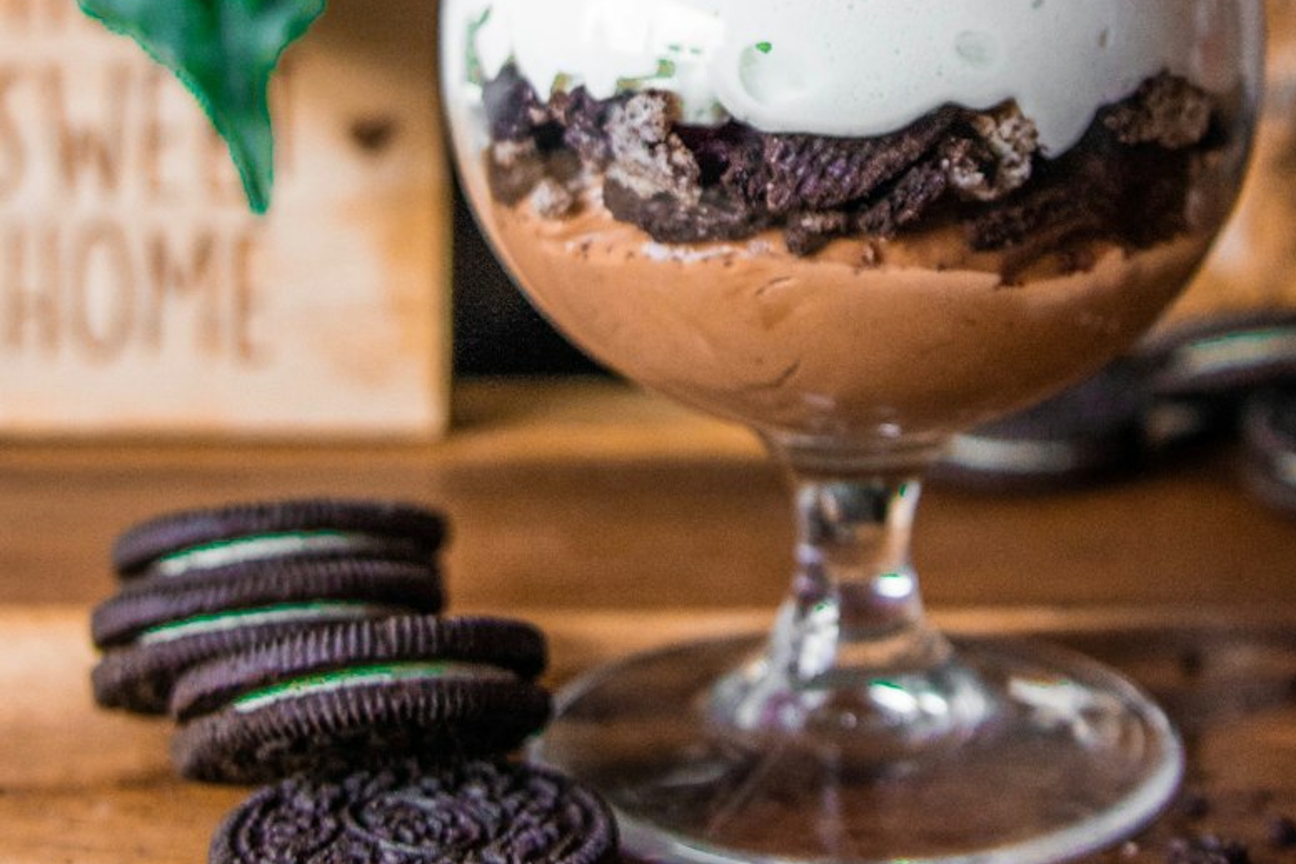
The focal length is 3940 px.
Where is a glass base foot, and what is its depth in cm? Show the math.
Pixel: (868, 763)
Endpoints: (536, 751), (1176, 763)
Size in the image = √((1176 - 536)² + (763 - 751)²) = 640 px
True size ≈ 7.5 cm
Depth = focal length · true size / size in the image = 3940 · 7.5 / 640 = 46.2 cm
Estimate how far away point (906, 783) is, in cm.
45.2
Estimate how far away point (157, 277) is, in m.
0.58
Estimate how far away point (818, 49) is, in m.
0.41
